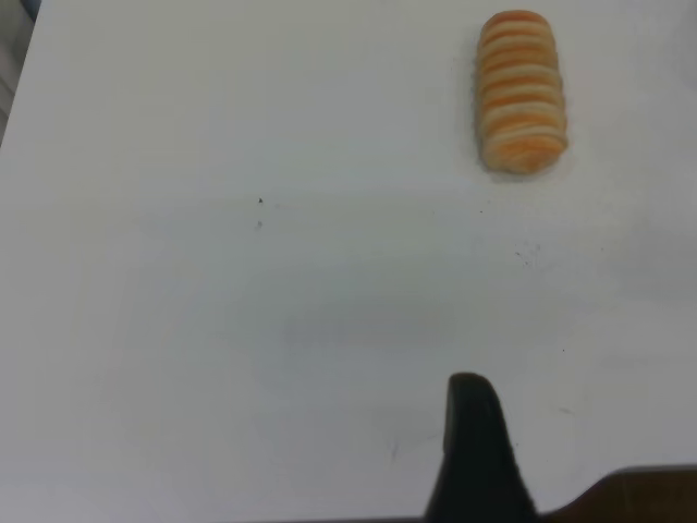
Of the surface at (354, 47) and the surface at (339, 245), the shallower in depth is the surface at (339, 245).
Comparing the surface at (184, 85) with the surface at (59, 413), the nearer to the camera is the surface at (59, 413).
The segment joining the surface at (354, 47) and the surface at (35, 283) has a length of 31.3 centimeters.
